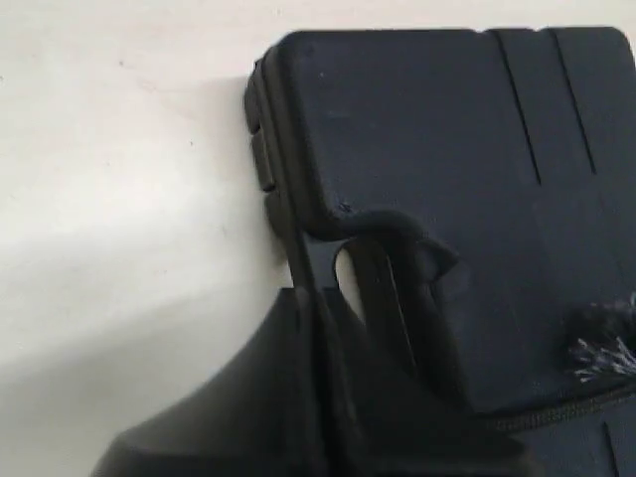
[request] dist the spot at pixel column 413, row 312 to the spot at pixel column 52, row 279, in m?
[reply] It comes to 0.143 m.
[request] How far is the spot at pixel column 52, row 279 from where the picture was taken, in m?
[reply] Maybe 0.194 m.
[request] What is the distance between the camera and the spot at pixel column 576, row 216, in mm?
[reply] The spot at pixel column 576, row 216 sits about 226 mm away.
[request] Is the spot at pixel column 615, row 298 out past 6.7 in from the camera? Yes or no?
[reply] yes
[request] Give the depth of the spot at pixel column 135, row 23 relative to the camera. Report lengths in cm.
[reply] I'd say 22.2 cm.
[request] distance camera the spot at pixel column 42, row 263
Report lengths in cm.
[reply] About 19.4 cm from the camera.
